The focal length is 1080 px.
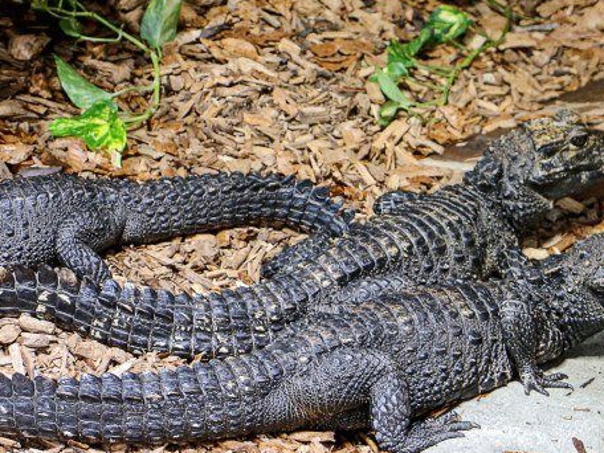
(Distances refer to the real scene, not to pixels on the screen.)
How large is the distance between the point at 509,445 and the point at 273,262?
133 centimetres

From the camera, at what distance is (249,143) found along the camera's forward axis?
215 inches

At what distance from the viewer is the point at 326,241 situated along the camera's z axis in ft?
15.8

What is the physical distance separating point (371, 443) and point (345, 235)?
39.9 inches

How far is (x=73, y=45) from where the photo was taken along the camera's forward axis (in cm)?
572

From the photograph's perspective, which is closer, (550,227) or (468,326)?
(468,326)

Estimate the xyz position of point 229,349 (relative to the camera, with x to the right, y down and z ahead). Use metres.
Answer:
(-0.28, 0.48, 4.25)

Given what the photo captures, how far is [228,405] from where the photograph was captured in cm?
378

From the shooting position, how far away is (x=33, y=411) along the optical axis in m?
3.56

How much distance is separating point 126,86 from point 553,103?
226 centimetres

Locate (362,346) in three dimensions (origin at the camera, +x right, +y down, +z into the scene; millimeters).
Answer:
(220, 443, 4051)

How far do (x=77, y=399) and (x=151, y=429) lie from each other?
281mm

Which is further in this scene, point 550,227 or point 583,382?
point 550,227

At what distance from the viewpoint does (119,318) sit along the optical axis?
13.7ft

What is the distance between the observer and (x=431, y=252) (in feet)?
15.5

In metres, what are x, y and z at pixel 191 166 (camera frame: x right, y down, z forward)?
(-0.54, -0.30, 5.28)

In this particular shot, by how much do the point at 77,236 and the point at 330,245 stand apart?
42.8 inches

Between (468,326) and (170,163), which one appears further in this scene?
(170,163)

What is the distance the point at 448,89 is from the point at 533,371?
2.02m

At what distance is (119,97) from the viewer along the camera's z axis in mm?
5517

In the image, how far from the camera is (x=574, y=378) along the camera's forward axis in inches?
177
